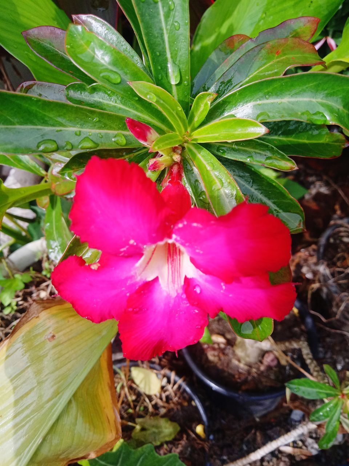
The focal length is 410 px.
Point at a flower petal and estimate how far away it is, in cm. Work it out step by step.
Location: (235, 241)
Endpoints: (172, 236), (290, 245)
Apparent size = √((290 − 172)² + (245 − 236)²) = 118 px
Physical size ≈ 3.6 cm
Depth = focal length × physical size ÷ apparent size = 410 × 3.6 ÷ 118 = 12.5 cm
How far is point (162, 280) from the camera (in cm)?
15.2
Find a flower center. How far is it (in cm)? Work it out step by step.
Location: (166, 266)
Endpoints: (143, 255), (192, 276)
Apparent size = √((192 − 143)² + (276 − 255)²) = 53 px
Physical size ≈ 2.0 cm
Depth = focal length × physical size ÷ apparent size = 410 × 2.0 ÷ 53 = 15.5 cm
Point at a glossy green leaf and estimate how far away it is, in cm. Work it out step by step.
Location: (246, 46)
Endpoints: (194, 79), (317, 18)
Apparent size = √((317 − 194)² + (79 − 18)²) = 137 px
Physical size ≈ 5.4 cm
Depth = focal length × physical size ÷ apparent size = 410 × 5.4 ÷ 137 = 16.2 cm
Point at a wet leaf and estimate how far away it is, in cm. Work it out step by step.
Location: (253, 153)
Endpoints: (204, 145), (294, 162)
Apparent size = √((294 − 204)² + (162 − 145)²) = 92 px
Physical size ≈ 3.6 cm
Depth = focal length × physical size ÷ apparent size = 410 × 3.6 ÷ 92 = 16.0 cm
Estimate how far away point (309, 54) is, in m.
0.15
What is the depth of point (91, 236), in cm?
12.9
